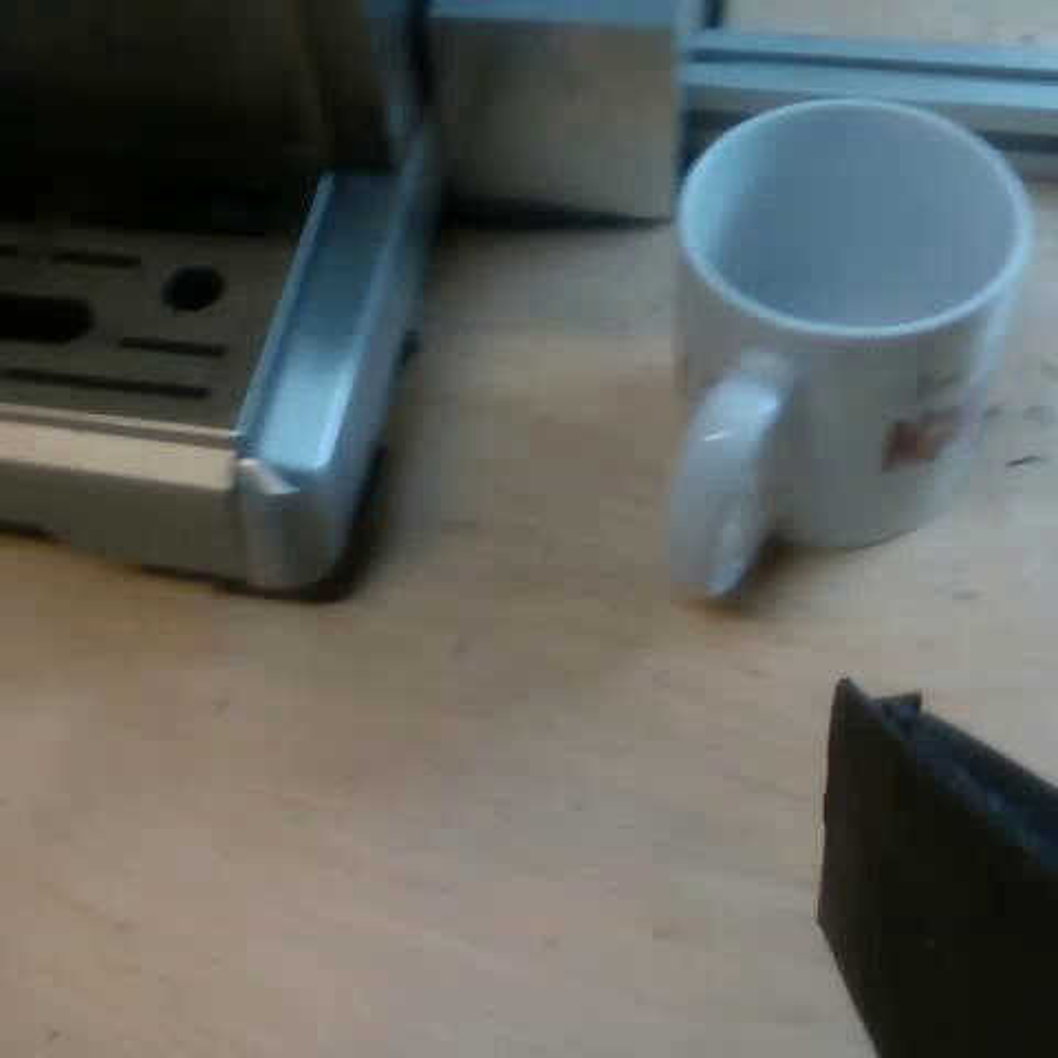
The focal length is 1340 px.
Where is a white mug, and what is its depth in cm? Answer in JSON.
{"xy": [849, 331], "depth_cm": 30.3}
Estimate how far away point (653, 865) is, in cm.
33.9
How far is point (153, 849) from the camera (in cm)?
36.2
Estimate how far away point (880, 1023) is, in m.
0.096
